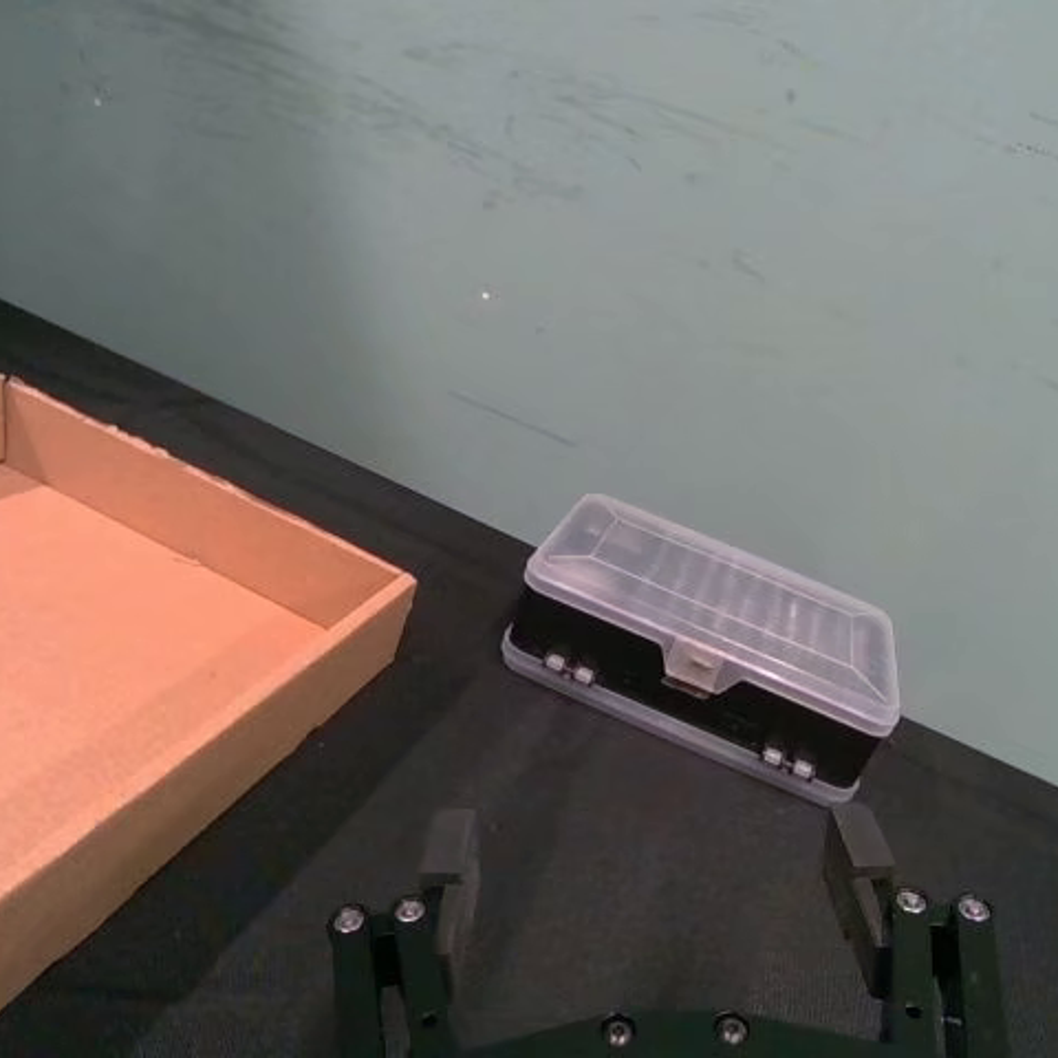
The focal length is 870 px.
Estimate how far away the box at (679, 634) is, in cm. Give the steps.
True size ≈ 15.1 cm
Endpoints: (527, 571), (893, 724)
Size in pixels = √((893 - 527)² + (724 - 571)²) = 397 px
Distance from the camera = focal length × true size / size in pixels = 870 × 15.1 / 397 = 33.1 cm
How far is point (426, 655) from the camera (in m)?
0.351
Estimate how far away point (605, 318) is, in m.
0.677
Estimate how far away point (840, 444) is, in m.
0.647
